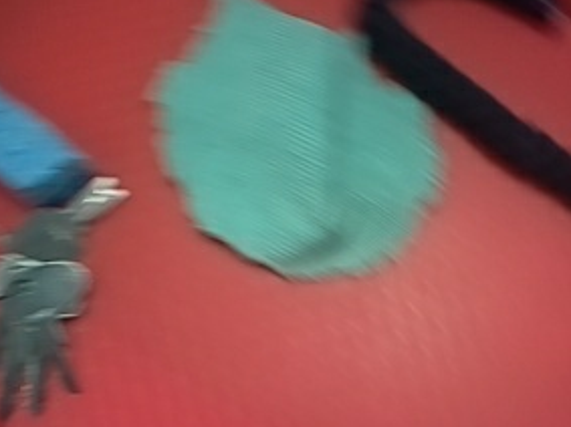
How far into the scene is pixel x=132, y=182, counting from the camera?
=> about 27.7 centimeters
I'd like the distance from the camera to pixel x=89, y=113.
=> about 28.7 centimeters
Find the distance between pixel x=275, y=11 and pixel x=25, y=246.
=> about 13.7 centimeters
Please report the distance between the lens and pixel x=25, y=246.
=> about 26.7 centimeters
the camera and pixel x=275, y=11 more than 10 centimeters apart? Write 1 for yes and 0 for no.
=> 1
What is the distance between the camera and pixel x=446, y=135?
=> about 27.2 centimeters
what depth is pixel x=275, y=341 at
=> about 25.3 centimeters
